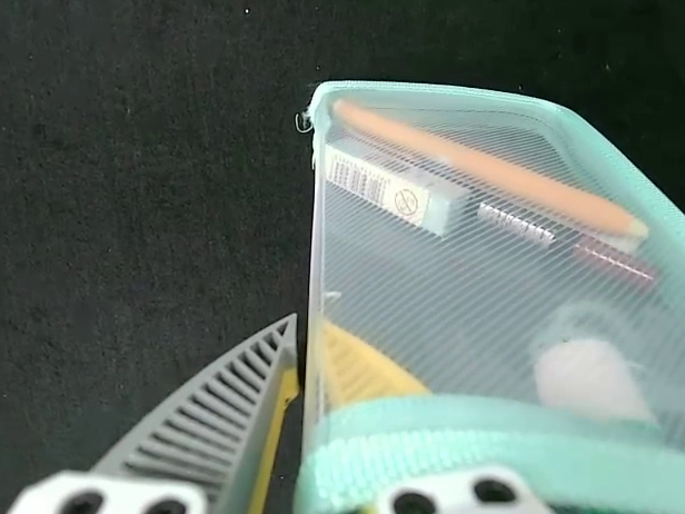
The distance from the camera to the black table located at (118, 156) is 235 mm.
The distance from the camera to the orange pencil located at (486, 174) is 186 mm.
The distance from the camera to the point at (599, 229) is 172 mm.
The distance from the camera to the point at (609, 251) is 169 mm.
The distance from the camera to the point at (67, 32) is 223 mm.
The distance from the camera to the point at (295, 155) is 235 mm.
